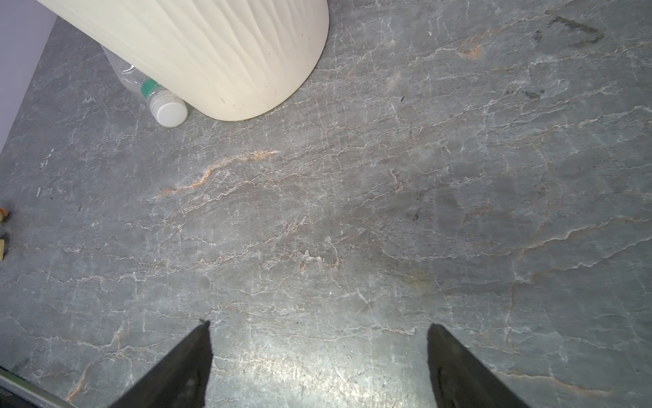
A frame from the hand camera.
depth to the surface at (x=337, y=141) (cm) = 26.6
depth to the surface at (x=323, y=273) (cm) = 24.1
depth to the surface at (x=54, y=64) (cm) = 47.5
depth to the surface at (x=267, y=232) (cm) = 26.6
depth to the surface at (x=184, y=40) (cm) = 18.9
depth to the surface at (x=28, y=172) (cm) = 41.7
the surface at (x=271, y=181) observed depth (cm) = 27.8
